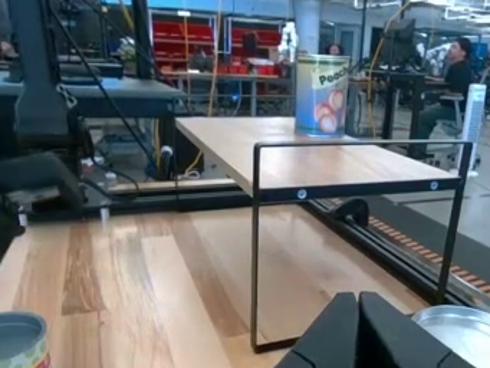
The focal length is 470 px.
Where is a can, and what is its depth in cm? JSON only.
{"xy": [322, 71], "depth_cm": 55.8}
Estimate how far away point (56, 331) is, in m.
0.414
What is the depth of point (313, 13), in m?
4.046
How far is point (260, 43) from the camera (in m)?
4.145
